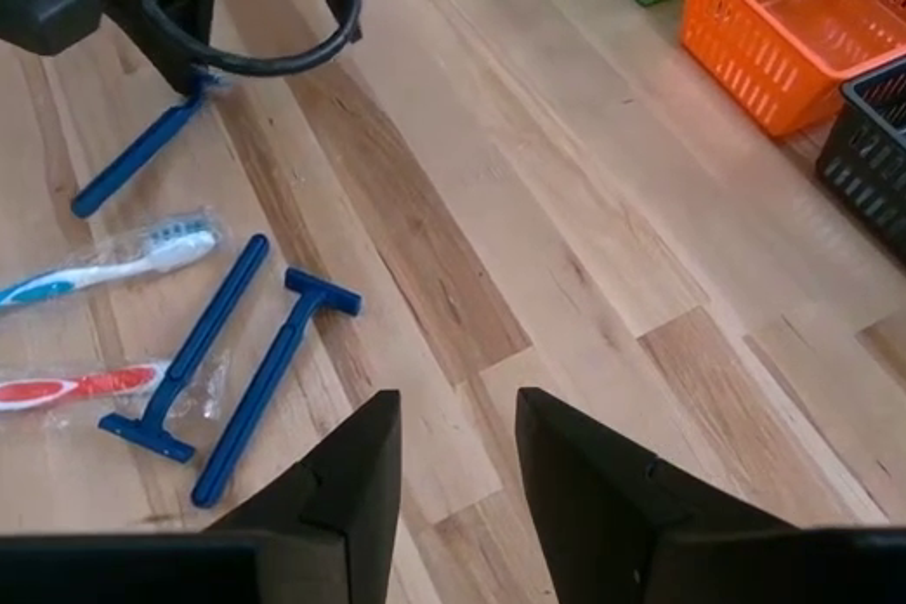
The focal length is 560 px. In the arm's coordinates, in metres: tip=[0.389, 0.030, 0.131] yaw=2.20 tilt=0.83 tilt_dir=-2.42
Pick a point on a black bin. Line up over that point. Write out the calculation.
Black bin: pixel (886, 165)
Going straight down, the gripper lands at: (473, 505)
Offset right in the picture ≈ 0.193 m
Offset up in the picture ≈ 0.141 m
Picture right, in the arm's axes = (cos(yaw), sin(yaw)) = (cos(2.20), sin(2.20)) = (-0.589, 0.808)
Picture up, in the arm's axes = (-sin(yaw), cos(yaw)) = (-0.808, -0.589)
Move = offset right × picture right + offset up × picture up = 0.193 × (-0.589, 0.808) + 0.141 × (-0.808, -0.589) = (-0.228, 0.073) m
Target = tip + move = (0.389, 0.030) + (-0.228, 0.073) = (0.161, 0.103) m
Length of the move = √((-0.228)² + 0.073²) = 0.239 m
Lined up before moving (within 0.02 m)? 0.239 ≥ 0.02, so no
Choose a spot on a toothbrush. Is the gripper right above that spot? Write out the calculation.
Toothbrush: pixel (184, 240)
Going straight down, the gripper lands at: (473, 505)
Offset right in the picture ≈ -0.139 m
Offset up in the picture ≈ 0.126 m
Picture right, in the arm's axes = (cos(yaw), sin(yaw)) = (cos(2.20), sin(2.20)) = (-0.589, 0.808)
Picture up, in the arm's axes = (-sin(yaw), cos(yaw)) = (-0.808, -0.589)
Move = offset right × picture right + offset up × picture up = -0.139 × (-0.589, 0.808) + 0.126 × (-0.808, -0.589) = (-0.020, -0.187) m
Target = tip + move = (0.389, 0.030) + (-0.020, -0.187) = (0.369, -0.157) m
Length of the move = √((-0.020)² + (-0.187)²) = 0.188 m
Lined up (within 0.02 m)? 0.188 ≥ 0.02, so no
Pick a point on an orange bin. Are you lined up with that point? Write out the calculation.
Orange bin: pixel (781, 49)
Going straight down, the gripper lands at: (473, 505)
Offset right in the picture ≈ 0.157 m
Offset up in the picture ≈ 0.202 m
Picture right, in the arm's axes = (cos(yaw), sin(yaw)) = (cos(2.20), sin(2.20)) = (-0.589, 0.808)
Picture up, in the arm's axes = (-sin(yaw), cos(yaw)) = (-0.808, -0.589)
Move = offset right × picture right + offset up × picture up = 0.157 × (-0.589, 0.808) + 0.202 × (-0.808, -0.589) = (-0.256, 0.008) m
Target = tip + move = (0.389, 0.030) + (-0.256, 0.008) = (0.133, 0.038) m
Length of the move = √((-0.256)² + 0.008²) = 0.256 m
Lined up (within 0.02 m)? 0.256 ≥ 0.02, so no
